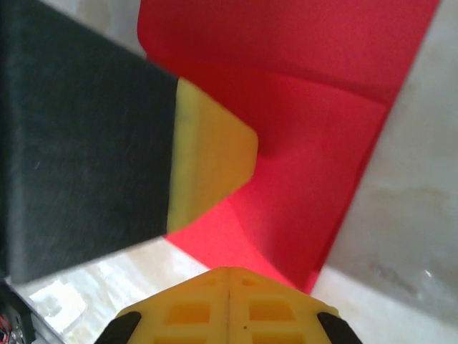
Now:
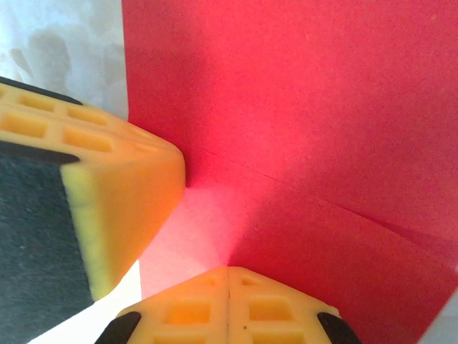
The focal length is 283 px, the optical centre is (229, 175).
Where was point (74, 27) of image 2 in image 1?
out of view
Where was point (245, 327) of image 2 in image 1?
on the gripper
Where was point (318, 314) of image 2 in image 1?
on the gripper
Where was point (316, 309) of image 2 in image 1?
on the gripper
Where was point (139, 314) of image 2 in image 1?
on the gripper
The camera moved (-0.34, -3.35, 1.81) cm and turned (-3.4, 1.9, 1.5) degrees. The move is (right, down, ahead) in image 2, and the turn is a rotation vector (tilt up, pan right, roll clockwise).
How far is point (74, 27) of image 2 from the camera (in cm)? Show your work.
In image 1: out of view, so can't triangulate
Estimated depth ≈ 9.2 cm
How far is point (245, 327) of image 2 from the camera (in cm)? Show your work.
In image 1: it moves with the camera, so can't triangulate
Estimated depth ≈ 5.8 cm
